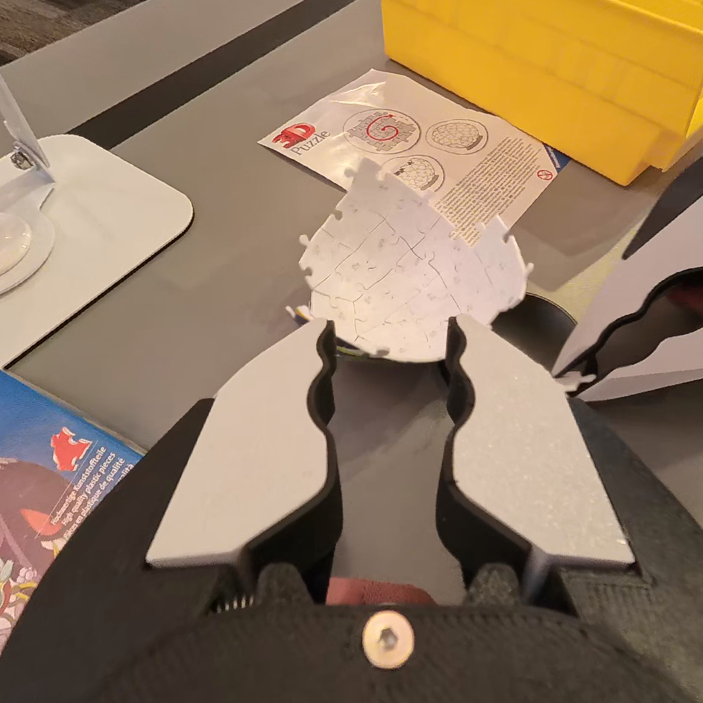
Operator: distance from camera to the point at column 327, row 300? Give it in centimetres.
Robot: 23.8cm.
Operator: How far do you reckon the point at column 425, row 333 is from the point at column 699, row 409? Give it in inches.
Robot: 6.1in.
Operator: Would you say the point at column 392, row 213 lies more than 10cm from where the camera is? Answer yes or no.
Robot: Yes.
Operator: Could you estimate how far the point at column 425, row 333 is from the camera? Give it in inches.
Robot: 8.9in.
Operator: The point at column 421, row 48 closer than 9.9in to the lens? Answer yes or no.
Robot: No.
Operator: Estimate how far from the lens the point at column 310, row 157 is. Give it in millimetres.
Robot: 330mm.
